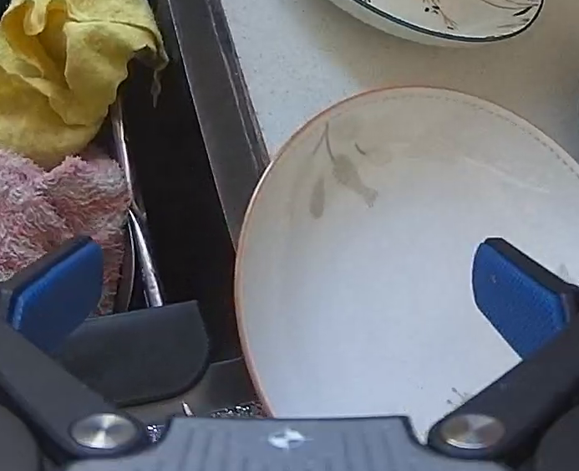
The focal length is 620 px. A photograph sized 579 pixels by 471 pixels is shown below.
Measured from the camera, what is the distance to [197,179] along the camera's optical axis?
0.837ft

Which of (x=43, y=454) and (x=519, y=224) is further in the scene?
(x=519, y=224)

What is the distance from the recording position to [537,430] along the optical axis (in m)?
0.066

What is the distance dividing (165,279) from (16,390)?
0.191 meters

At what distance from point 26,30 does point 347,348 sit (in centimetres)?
20.3

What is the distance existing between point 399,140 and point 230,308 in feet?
0.324

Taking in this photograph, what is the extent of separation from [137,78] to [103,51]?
23mm

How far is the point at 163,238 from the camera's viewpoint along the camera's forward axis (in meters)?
0.263

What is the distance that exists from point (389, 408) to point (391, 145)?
0.108 metres

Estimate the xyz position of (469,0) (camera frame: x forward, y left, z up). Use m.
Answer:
(0.332, -0.105, 0.132)

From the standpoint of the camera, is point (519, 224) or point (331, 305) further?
point (519, 224)

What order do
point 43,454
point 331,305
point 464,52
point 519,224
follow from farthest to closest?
point 464,52, point 519,224, point 331,305, point 43,454

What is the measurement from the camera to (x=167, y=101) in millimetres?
269

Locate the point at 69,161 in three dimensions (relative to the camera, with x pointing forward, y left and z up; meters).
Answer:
(0.249, 0.091, 0.029)

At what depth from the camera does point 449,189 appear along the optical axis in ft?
0.911

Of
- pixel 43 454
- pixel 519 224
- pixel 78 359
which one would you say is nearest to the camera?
pixel 43 454

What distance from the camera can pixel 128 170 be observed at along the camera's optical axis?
27.5cm

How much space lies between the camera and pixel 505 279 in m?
0.126

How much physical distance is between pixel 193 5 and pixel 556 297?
0.231 meters

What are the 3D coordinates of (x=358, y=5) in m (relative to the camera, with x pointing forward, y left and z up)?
(0.273, -0.032, 0.105)

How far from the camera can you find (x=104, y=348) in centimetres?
20.9

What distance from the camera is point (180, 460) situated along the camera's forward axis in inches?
2.42

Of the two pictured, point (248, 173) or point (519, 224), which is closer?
point (248, 173)
